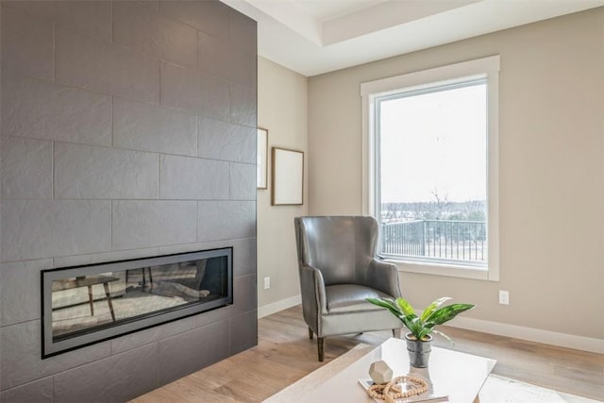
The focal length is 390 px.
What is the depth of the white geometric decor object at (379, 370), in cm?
160.4
